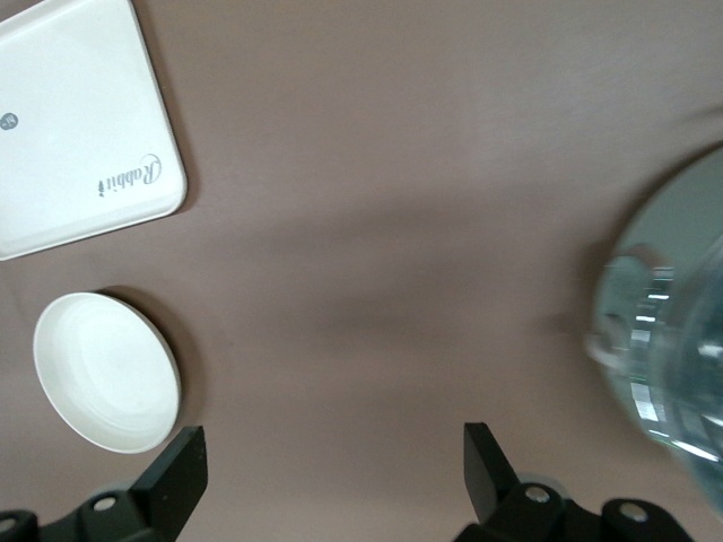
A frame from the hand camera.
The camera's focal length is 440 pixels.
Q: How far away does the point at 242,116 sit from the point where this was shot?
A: 15.7 inches
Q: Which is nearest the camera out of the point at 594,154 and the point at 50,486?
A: The point at 594,154
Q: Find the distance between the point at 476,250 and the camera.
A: 14.6 inches
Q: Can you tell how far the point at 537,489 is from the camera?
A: 4.1 inches
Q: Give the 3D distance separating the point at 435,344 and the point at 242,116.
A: 10.8 inches
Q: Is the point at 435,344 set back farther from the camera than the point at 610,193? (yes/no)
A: Yes
